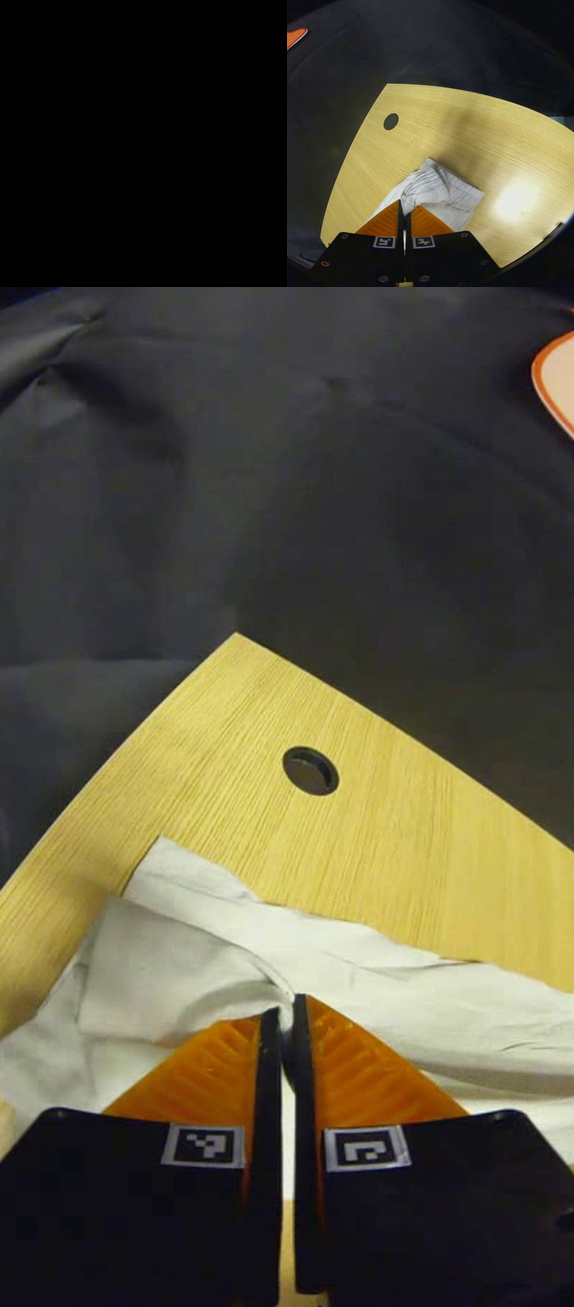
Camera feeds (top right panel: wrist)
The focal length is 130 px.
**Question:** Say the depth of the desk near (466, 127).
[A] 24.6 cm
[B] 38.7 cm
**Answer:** [A]

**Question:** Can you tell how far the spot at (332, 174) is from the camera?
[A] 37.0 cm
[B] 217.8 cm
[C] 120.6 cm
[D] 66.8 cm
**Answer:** [A]

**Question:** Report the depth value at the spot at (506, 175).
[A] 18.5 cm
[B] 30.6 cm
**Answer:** [A]

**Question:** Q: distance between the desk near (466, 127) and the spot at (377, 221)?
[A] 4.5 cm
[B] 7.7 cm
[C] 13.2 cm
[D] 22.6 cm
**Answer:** [D]

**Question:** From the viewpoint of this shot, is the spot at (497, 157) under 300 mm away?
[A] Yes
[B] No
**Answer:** [A]

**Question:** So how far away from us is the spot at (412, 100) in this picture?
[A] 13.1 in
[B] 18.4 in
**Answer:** [A]

